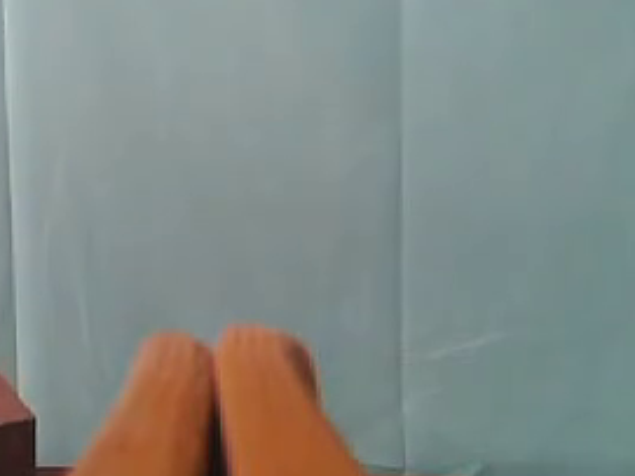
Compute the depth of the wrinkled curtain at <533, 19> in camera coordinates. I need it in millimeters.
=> 684 mm
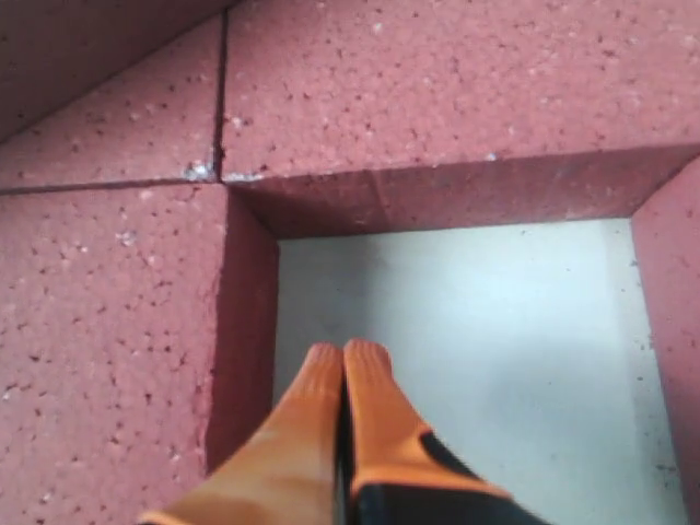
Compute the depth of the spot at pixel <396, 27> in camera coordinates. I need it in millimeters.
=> 131 mm
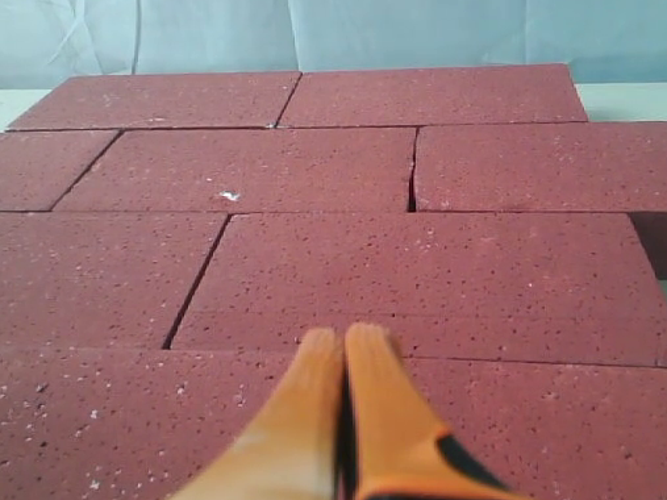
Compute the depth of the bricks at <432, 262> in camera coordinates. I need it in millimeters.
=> 351 mm
